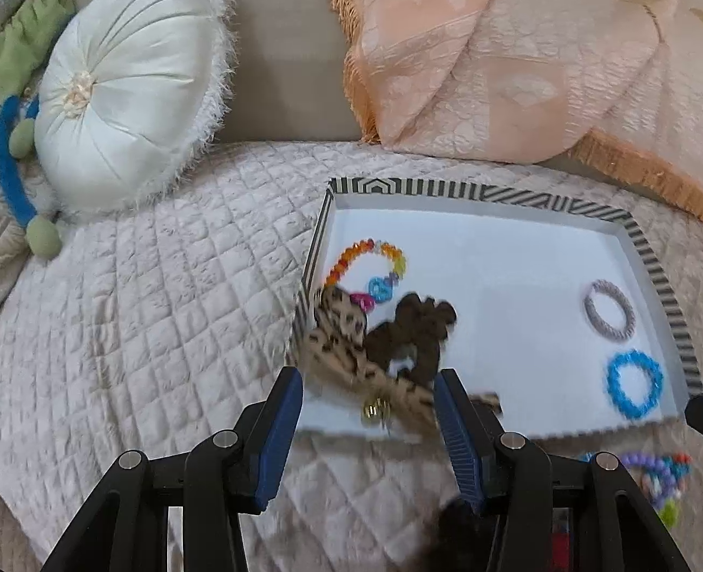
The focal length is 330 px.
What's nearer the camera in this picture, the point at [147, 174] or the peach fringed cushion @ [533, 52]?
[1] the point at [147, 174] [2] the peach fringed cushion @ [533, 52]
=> 2
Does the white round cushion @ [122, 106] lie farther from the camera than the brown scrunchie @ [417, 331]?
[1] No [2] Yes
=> 2
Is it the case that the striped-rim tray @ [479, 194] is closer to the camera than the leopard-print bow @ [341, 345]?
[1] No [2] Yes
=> 1
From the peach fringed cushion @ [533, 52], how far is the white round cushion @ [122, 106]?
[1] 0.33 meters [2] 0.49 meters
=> 2
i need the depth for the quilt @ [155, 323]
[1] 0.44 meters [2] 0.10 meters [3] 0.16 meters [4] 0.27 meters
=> 4
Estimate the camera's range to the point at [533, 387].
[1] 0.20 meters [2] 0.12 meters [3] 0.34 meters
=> 1
